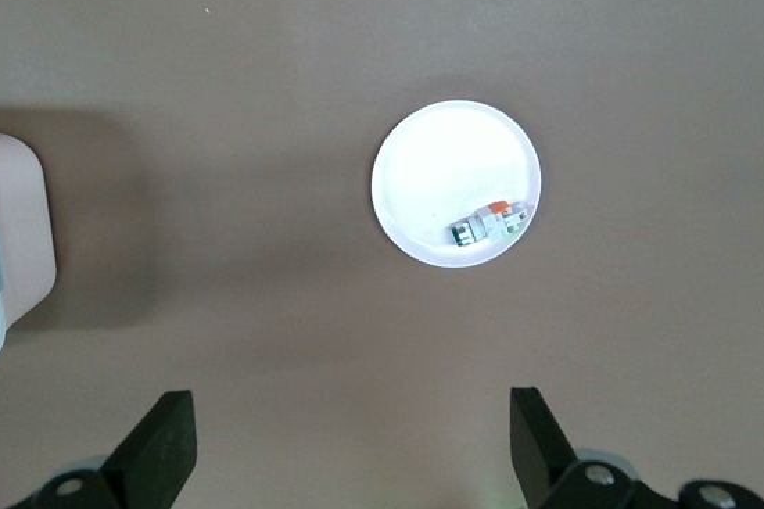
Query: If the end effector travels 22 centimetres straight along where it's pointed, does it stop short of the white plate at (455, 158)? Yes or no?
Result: yes
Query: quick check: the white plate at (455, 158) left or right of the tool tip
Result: right
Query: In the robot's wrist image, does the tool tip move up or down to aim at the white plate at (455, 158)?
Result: up
